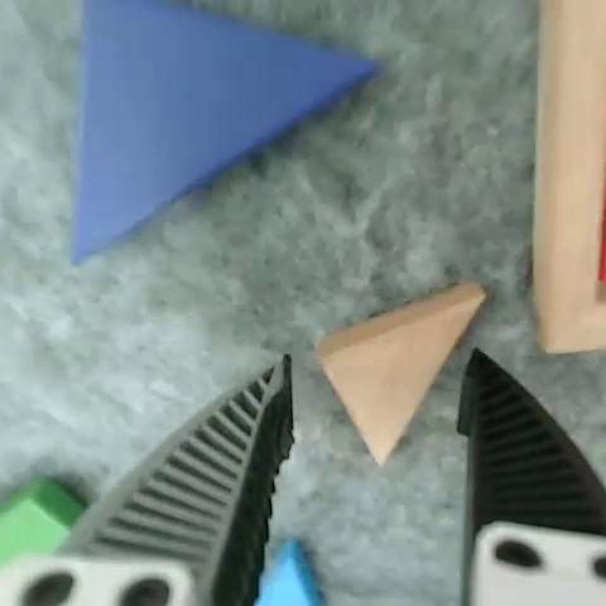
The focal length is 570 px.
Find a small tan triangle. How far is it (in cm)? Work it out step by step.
Position in the image: (383, 362)
Endpoints: (350, 327), (434, 378)
Span in the image = √((434 − 350)² + (378 − 327)²) = 98 px
Actual span ≈ 1.9 cm
Depth = focal length × actual span ÷ span in the image = 570 × 1.9 ÷ 98 = 11.1 cm
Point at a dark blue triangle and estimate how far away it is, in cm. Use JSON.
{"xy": [190, 89], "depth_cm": 9.5}
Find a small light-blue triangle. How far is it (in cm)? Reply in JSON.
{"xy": [287, 586], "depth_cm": 13.8}
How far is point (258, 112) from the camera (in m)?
0.097
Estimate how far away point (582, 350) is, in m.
0.116
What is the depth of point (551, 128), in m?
0.098
